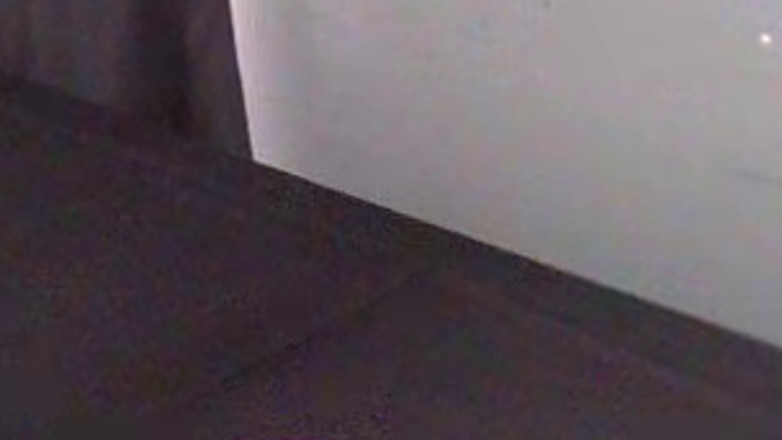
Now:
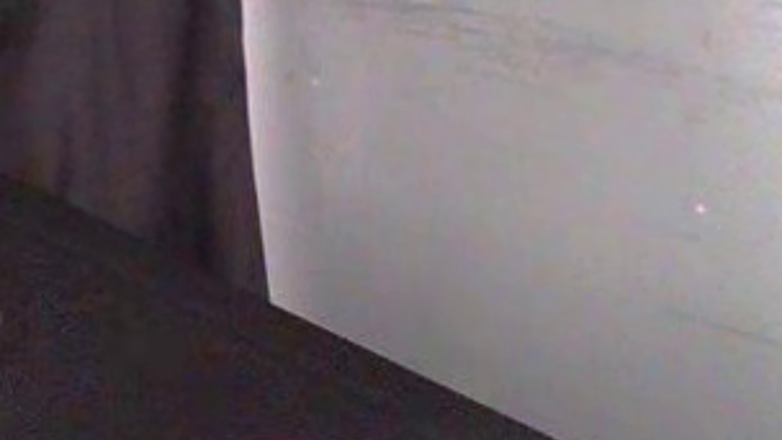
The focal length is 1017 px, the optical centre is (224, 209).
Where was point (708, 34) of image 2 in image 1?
out of view
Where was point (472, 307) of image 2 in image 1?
[489, 189]
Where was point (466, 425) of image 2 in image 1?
[482, 271]
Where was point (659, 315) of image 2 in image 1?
[714, 177]
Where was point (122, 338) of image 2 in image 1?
[55, 195]
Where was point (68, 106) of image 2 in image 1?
out of view
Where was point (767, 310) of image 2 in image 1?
out of view
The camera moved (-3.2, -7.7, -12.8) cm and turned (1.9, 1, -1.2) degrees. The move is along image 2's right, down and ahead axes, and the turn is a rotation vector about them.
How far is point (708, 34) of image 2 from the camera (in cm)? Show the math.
Match in image 1: out of view, so can't triangulate
Depth ≈ 72.0 cm
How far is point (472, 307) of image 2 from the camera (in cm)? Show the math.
Match in image 1: (489, 189)
Lens distortion: small
Without the rotation = (489, 189) rotated by (-1.9, -1, 1.2) degrees = (470, 228)
Disparity in y = 228 - 307 = -79 px
Pixels from centre = 228 - 209 = 19 px
Depth = (focal length × move down - pixels from centre × move ahead) / disparity = (1017 × (-7.7) - 19 × (-12.8)) / (-79) = (-7830.9 - (-243.2)) / (-79) = -7587.7 / (-79) = 96.0 cm
